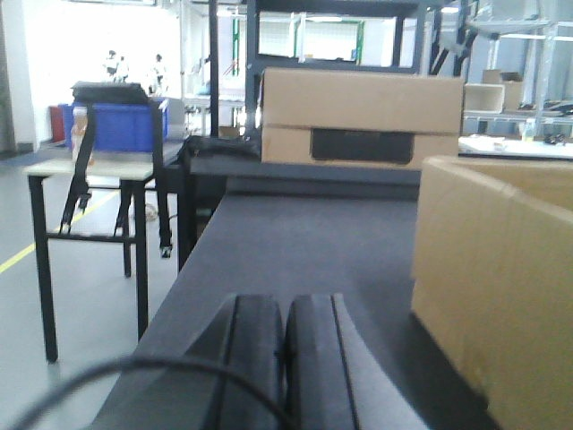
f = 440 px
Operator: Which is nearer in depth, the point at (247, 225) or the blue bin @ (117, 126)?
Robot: point at (247, 225)
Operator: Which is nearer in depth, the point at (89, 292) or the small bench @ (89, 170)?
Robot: small bench @ (89, 170)
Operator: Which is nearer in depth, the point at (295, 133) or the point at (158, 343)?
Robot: point at (158, 343)
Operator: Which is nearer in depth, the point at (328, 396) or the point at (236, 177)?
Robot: point at (328, 396)
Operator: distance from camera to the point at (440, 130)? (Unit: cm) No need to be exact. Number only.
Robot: 109
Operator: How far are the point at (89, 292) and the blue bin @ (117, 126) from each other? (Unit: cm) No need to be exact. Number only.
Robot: 97
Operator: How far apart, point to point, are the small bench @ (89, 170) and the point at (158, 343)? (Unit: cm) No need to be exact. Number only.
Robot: 119
